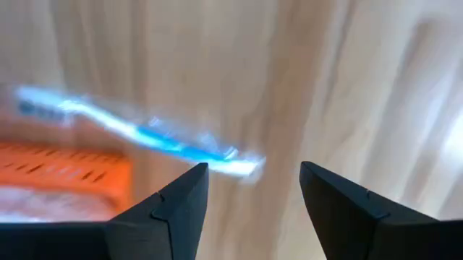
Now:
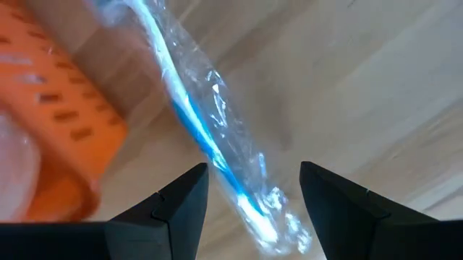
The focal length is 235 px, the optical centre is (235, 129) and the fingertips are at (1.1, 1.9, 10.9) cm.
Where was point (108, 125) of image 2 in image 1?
[113, 165]
